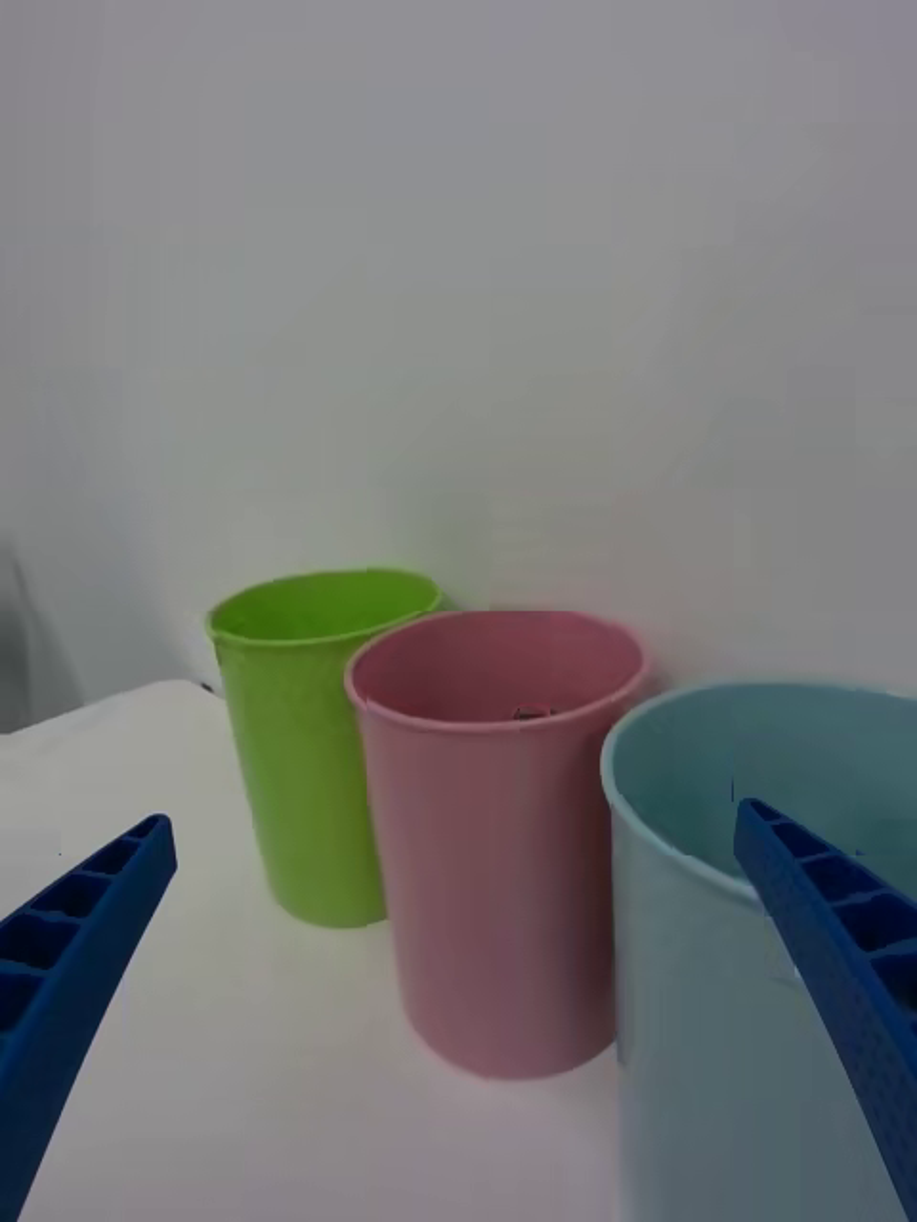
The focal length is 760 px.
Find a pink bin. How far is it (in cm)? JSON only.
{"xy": [501, 858], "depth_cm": 36.0}
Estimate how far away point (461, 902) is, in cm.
37.7
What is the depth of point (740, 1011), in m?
0.244
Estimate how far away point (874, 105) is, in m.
0.304
